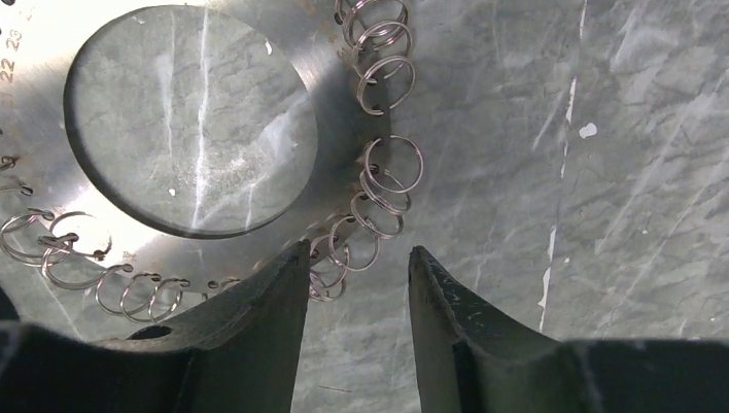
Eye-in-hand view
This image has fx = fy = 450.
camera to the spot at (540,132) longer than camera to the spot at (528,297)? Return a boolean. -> false
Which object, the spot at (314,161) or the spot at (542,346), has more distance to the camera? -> the spot at (314,161)
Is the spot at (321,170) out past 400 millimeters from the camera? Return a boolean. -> false
